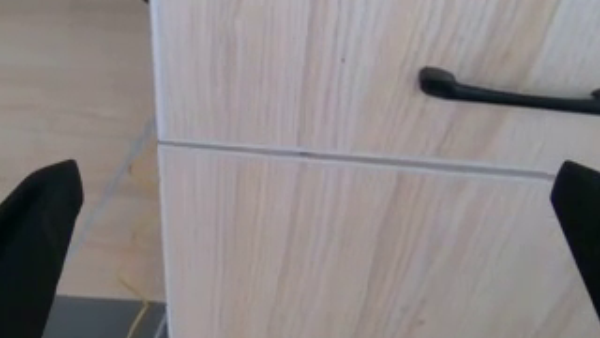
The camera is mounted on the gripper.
Input: Depth to pixel 557,248, please. Answer in centimeters. Reply in plain English.
Output: 45.9 cm or so.
Input: Given 20 cm, is pixel 441,111 nearer the camera than that?
Output: no
Input: Which is the far one, the drawer handle @ 525,94 or pixel 120,77? Reply in plain English.
Output: The more distant is pixel 120,77.
Input: What's the distance from my viewpoint to pixel 329,254, in centimeters? Reply in plain English.
Output: The camera is 46.3 cm from pixel 329,254.
